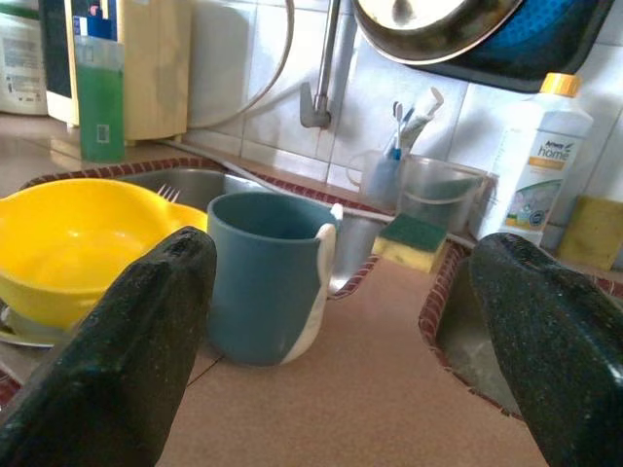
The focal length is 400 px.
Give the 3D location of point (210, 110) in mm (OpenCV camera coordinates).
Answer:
(-204, -238, 790)

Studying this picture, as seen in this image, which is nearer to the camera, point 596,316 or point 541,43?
point 596,316

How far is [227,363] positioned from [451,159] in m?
0.496

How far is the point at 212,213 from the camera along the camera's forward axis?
0.733 feet

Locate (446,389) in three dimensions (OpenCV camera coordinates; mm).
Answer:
(89, 108, 261)

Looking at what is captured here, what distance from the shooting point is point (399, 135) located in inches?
22.18

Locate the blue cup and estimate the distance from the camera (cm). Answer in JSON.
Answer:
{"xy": [265, 275], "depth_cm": 20.9}

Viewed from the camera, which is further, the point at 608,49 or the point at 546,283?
the point at 608,49

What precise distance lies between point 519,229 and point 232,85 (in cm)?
56.2

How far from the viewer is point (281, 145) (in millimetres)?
742

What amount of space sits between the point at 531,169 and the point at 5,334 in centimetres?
53.3

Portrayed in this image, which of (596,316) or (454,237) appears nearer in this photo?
(596,316)

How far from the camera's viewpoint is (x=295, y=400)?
0.756 ft

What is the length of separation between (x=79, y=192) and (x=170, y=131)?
51.9 cm

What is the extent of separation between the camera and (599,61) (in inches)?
19.99

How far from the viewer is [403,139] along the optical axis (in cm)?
57.2

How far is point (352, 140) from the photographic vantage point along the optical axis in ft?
2.225

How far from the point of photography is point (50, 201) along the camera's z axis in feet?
0.839
